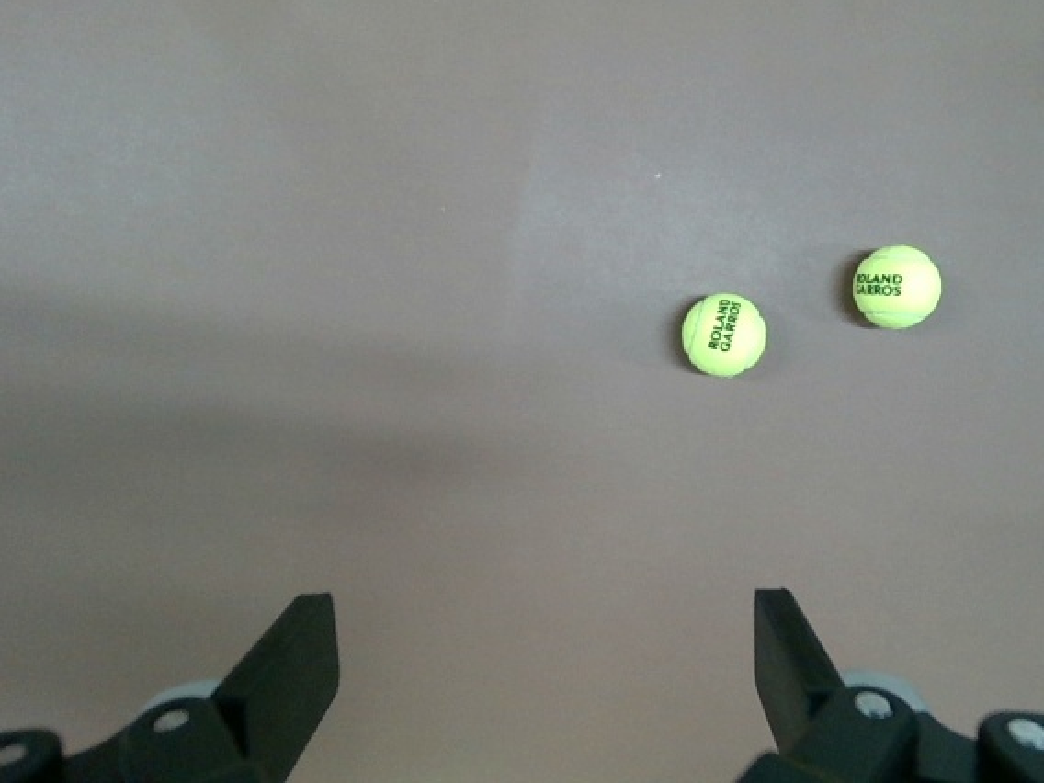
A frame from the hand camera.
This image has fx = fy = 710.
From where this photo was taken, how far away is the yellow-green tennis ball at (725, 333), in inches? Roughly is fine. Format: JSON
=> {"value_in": 22}
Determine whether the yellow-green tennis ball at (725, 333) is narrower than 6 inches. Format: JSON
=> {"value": true}
